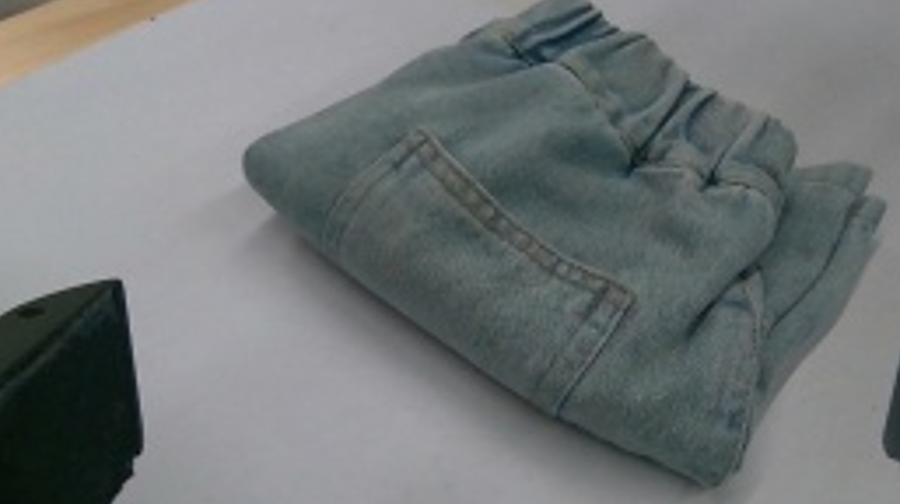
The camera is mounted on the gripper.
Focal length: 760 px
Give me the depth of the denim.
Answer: around 263 mm
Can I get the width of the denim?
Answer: around 182 mm
